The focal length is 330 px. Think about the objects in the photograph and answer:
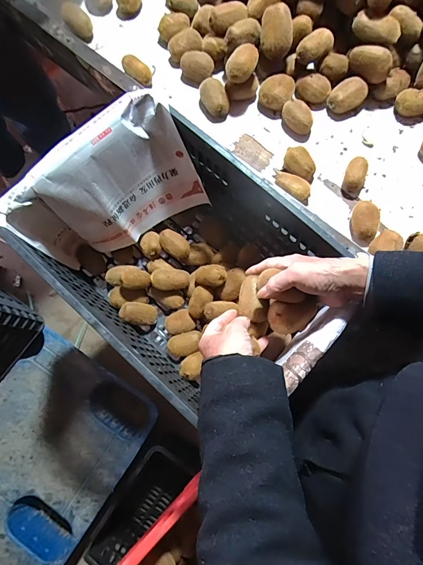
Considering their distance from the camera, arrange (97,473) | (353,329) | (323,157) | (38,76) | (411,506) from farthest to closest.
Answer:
(97,473), (38,76), (323,157), (353,329), (411,506)

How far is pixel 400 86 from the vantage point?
0.603 metres

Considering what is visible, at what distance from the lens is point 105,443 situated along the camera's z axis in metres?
1.112

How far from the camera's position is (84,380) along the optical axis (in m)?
1.157

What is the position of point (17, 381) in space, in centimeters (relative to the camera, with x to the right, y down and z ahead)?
(-68.8, 35.6, 119.8)

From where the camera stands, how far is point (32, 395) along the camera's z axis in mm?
1178

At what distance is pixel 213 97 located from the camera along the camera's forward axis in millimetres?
621

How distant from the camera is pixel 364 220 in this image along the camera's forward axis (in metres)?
0.532

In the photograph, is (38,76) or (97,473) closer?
(38,76)

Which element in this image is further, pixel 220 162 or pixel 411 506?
pixel 220 162

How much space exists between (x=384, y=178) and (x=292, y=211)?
231mm

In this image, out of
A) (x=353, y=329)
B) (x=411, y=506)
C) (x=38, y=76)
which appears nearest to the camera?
(x=411, y=506)

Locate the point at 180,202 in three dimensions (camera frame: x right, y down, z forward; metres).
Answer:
(-0.062, -0.165, 0.685)

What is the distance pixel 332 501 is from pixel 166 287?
451 millimetres

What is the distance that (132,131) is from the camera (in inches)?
22.70

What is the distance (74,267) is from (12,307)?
1.846 ft

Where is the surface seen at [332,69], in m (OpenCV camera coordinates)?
(0.227, -0.397, 0.605)

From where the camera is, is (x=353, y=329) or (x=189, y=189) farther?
(x=189, y=189)

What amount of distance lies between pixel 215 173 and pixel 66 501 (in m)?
1.132

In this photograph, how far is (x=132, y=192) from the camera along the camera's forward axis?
64.3cm

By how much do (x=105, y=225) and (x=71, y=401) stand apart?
789 mm

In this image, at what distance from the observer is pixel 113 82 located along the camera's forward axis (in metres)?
0.651

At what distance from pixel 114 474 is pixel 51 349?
1.592 feet
